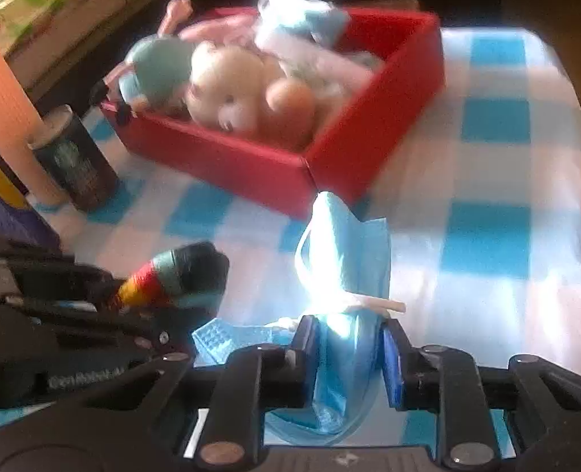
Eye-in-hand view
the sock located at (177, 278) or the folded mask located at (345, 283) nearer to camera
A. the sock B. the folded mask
B.

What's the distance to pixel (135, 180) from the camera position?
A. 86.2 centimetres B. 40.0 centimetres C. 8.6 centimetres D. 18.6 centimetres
B.

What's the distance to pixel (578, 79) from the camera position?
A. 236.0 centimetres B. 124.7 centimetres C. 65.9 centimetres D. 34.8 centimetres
C.

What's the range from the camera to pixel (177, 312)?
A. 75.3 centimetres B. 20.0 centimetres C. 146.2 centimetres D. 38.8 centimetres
B.

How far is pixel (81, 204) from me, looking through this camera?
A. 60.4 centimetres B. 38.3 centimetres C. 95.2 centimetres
B.

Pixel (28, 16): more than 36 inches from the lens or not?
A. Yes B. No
B.

